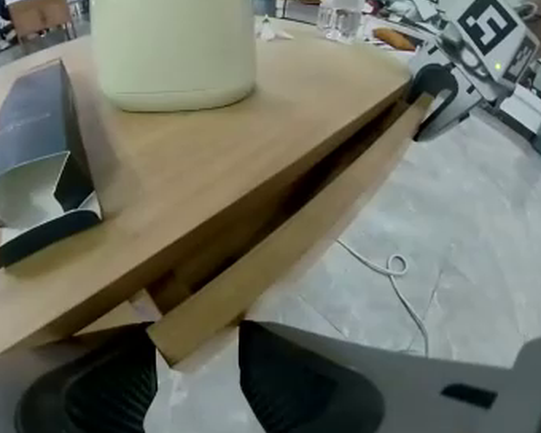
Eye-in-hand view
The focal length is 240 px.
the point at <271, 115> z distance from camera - 0.132 m.
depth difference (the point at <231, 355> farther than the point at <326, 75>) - 0.257 m.
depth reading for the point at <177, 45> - 0.094 m.
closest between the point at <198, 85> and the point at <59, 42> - The point at <198, 85>.
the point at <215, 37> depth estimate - 0.100 m.
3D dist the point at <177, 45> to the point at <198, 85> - 0.023 m.
